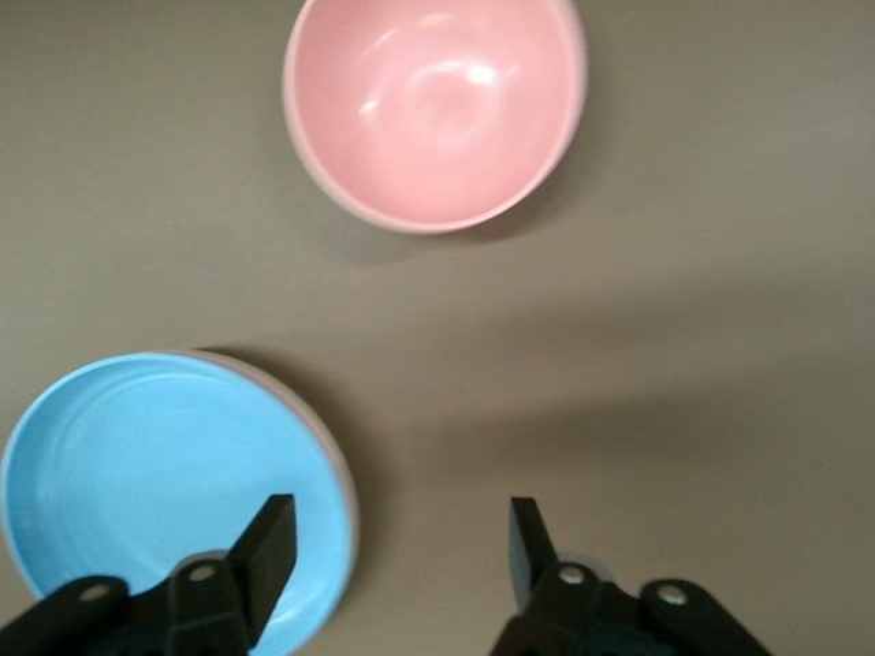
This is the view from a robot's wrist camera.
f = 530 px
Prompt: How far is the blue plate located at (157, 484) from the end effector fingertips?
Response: I'd put it at 232 mm.

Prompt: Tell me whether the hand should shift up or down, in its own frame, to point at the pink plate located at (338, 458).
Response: The gripper should go down.

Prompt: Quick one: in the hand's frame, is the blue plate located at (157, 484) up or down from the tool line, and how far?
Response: Shift 54 mm down.

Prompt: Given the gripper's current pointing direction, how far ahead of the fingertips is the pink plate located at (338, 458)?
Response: Estimated 127 mm.

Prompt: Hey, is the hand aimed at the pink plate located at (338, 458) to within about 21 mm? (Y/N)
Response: N

